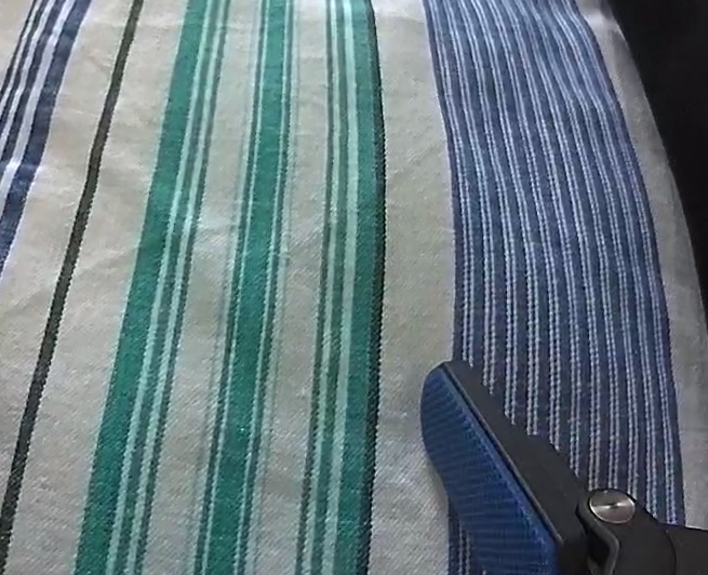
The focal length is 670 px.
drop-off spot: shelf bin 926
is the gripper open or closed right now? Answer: can't tell, only one jaw shows
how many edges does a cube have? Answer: a cube has 12 edges.
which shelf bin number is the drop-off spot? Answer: the drop-off spot is shelf bin 926.
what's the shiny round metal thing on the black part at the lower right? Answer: a screw or pivot pin
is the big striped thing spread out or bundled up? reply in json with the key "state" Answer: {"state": "spread out"}
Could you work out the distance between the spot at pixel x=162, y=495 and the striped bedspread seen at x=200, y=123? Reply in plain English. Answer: The distance separating the spot at pixel x=162, y=495 and the striped bedspread seen at x=200, y=123 is roughly 81 mm.
